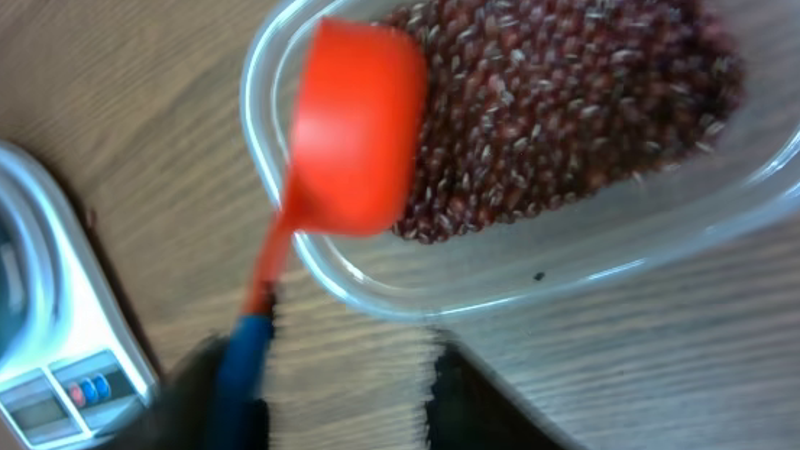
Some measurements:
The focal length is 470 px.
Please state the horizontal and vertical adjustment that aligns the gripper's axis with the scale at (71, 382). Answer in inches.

7.2 to the left, then 6.9 down

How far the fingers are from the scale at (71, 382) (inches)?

11.7

